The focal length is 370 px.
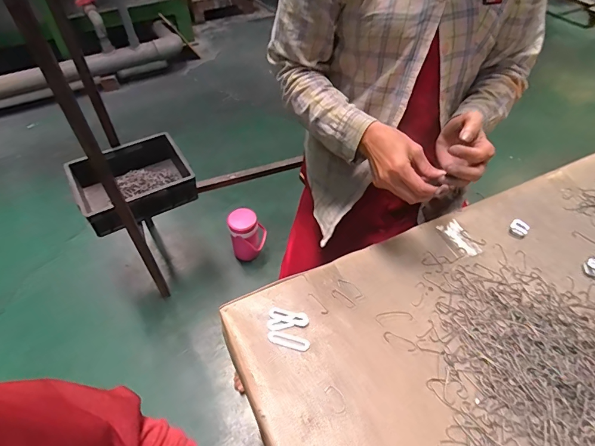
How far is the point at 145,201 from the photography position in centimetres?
116.8

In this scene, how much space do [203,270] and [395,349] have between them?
45.60 inches

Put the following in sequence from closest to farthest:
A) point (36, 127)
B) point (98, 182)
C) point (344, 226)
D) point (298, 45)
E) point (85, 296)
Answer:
point (298, 45) → point (344, 226) → point (98, 182) → point (85, 296) → point (36, 127)

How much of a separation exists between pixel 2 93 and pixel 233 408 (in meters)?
2.22

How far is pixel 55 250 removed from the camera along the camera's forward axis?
1.59 m

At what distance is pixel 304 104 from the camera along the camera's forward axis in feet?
2.00

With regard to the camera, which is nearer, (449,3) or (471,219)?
(449,3)

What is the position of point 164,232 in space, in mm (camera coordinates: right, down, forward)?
(-593, 44, 1670)

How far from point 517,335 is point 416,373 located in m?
0.15

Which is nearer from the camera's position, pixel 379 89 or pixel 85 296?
pixel 379 89

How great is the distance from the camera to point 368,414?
0.45 metres

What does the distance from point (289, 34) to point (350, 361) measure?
49.1 centimetres

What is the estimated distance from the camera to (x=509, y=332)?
512 millimetres

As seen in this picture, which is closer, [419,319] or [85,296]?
[419,319]

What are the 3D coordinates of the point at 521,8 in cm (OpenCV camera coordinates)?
(33.5, -32.1, 55.9)

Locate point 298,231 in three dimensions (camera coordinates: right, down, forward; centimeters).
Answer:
(0.1, 1.7, 81.3)

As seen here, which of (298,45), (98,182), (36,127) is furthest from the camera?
(36,127)

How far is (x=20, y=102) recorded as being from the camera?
7.399ft

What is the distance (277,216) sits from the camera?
175.0cm

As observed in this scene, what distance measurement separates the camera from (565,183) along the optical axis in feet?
2.34

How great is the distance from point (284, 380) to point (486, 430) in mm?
243

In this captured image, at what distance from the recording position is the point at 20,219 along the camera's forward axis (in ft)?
5.60

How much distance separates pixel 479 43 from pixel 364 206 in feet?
1.00
